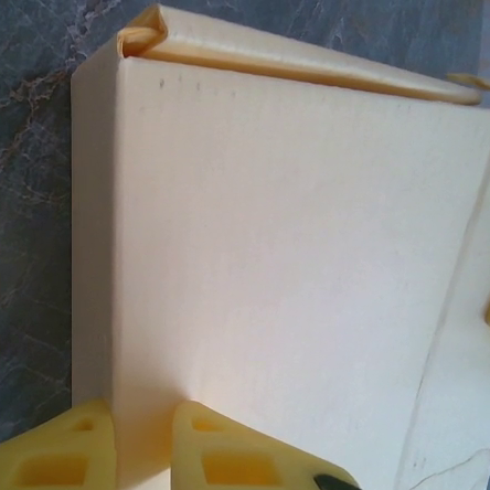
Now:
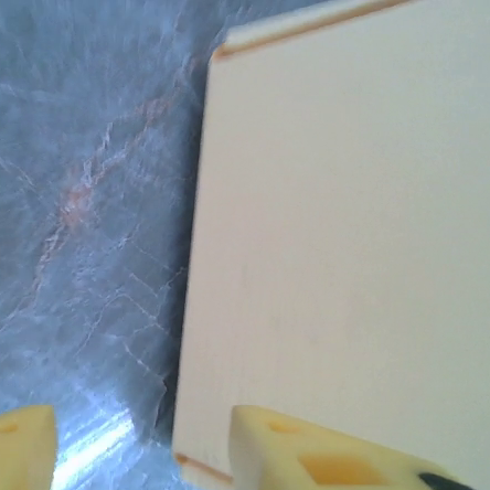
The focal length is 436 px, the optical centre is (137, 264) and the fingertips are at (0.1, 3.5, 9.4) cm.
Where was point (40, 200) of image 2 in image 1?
out of view
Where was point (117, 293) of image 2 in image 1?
[8, 367]
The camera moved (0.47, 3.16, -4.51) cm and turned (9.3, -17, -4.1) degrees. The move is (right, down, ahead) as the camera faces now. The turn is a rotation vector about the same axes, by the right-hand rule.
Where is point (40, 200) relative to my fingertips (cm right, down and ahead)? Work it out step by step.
Match in image 1: out of view, so can't triangulate
Depth by eye ≈ 13.8 cm
Right of the camera = (x - centre x) × depth / focal length = (40 - 137) × 13.8 / 436 = -3.1 cm
Down from the camera = (y - centre y) × depth / focal length = (200 - 264) × 13.8 / 436 = -2.0 cm
From the fingertips = (right, down, depth) - fingertips = (-3.1, -2.0, 13.8) - (0.1, 3.5, 9.4) = (-3.2, -5.5, 4.4) cm
If I closed now, would that point be between the fingertips? no
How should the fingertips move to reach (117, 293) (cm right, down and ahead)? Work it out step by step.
Match in image 1: (8, 367)
Lens distortion: small
With the camera's turn undone = (8, 367) rotated by (-9.3, 17, 4.1) degrees = (129, 434)
Parallax in y = 434 - 293 = 141 px
Pixels from centre = 434 - 264 = 170 px
Depth = (focal length × move down - pixels from centre × move ahead) / parallax = (436 × 3.16 - 170 × (-4.51)) / 141 = (1377.76 - (-766.7)) / 141 = 2144.46 / 141 = 15.2 cm
Right of the camera = (x - centre x) × depth / focal length = (117 - 137) × 15.2 / 436 = -0.7 cm
Down from the camera = (y - centre y) × depth / focal length = (293 - 264) × 15.2 / 436 = 1.0 cm
From the fingertips = (right, down, depth) - fingertips = (-0.7, 1.0, 15.2) - (0.1, 3.5, 9.4) = (-0.8, -2.5, 5.8) cm
If I closed now, would that point be between the fingertips? no
